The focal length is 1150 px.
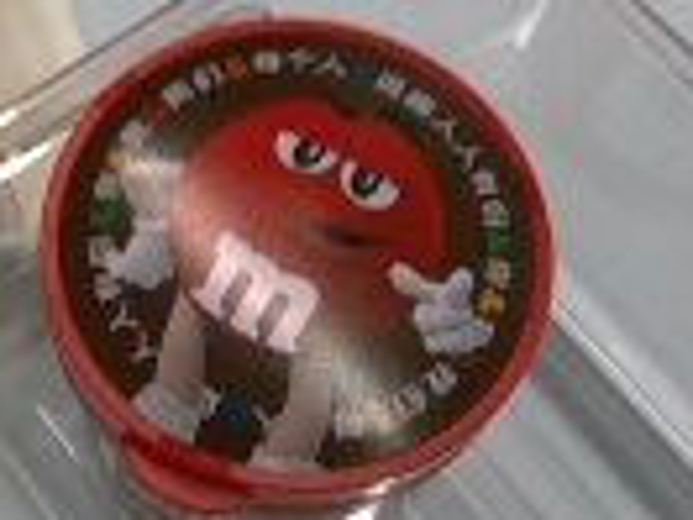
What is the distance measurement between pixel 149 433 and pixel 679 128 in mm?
157

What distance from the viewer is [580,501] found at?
8.49 inches

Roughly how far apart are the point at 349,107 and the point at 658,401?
0.349ft

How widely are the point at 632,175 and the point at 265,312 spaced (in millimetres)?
129

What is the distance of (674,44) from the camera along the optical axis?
25.8cm

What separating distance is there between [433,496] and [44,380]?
7.5 centimetres

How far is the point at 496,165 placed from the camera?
150mm

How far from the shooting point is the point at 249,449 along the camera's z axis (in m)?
0.132

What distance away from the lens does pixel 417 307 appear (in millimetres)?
140

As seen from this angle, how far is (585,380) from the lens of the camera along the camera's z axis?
8.85 inches

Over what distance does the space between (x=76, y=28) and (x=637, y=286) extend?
0.126 metres

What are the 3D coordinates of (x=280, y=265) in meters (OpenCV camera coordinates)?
(-0.008, 0.001, 0.139)

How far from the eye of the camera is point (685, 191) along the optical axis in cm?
24.4

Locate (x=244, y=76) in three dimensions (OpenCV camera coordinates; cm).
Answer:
(-1.4, -2.4, 15.0)

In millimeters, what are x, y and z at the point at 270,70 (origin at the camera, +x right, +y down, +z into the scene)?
(-10, -25, 151)

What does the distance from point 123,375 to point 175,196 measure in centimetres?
2.4

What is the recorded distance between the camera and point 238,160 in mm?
144

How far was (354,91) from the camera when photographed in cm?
15.1
